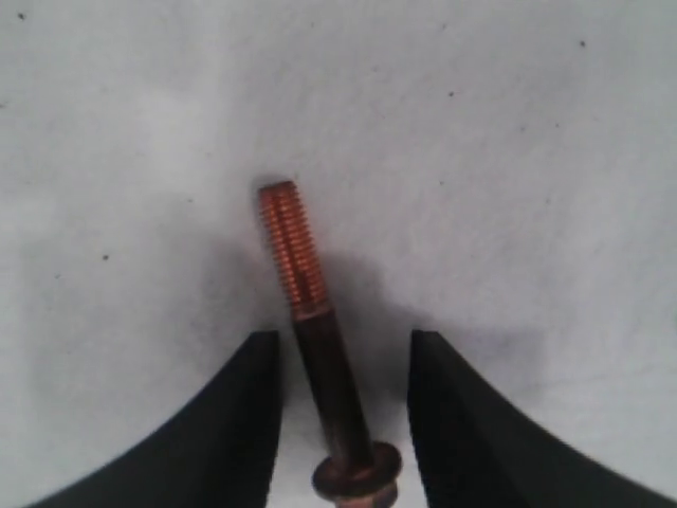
Query: Find the real distance, not the image one, between the surface at [72, 111] and the copper bolt seen at [318, 339]. Give it in cm.
Result: 7.8
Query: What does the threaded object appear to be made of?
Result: Reddish-brown metal
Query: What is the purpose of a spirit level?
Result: A spirit level is used to check whether a surface is horizontal or vertical.
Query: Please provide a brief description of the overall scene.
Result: A reddish-brown bolt with a threaded end lies on a pale surface marked with small dark specks. Two dark gripper fingers extend from the bottom of the view, one on either side of the bolt.
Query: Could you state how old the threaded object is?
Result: Its age cannot be determined from the photo.
Query: The surface at [422, 400] or the surface at [401, 200]: which one is farther away from the camera?
Result: surface at [401, 200]
Query: How far is the surface at [30, 110] from me, looking through this camera (cm)?
Result: 12.2
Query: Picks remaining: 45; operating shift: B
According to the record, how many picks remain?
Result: 45 picks
Query: Please report the distance between the lens and the copper bolt seen at [318, 339]. Give it in cm.
Result: 12.2
